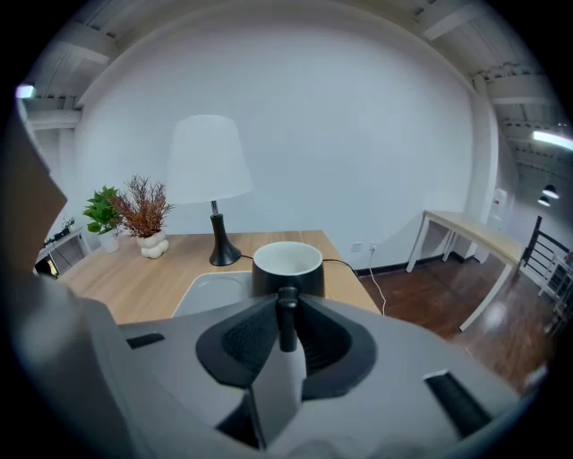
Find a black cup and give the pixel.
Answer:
(286,265)

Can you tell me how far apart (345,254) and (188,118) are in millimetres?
1315

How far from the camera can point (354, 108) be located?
0.715m

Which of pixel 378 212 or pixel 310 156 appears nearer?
pixel 310 156

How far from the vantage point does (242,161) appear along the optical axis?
0.263 metres

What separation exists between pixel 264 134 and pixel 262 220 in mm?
625

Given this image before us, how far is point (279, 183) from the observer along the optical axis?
0.936 meters

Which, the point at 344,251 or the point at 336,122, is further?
the point at 344,251

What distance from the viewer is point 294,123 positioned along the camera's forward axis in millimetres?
774

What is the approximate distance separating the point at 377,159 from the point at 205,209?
1374 millimetres

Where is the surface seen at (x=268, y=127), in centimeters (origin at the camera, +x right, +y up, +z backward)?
(-12.9, 67.6, -78.5)

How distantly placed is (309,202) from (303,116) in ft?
1.984

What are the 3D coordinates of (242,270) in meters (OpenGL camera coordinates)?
(-0.118, -0.110, -0.335)

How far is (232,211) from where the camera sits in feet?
3.304

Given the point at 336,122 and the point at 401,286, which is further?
the point at 401,286

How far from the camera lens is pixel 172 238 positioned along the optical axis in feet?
1.624

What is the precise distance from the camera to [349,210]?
1.019 m

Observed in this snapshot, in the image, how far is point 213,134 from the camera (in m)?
0.205
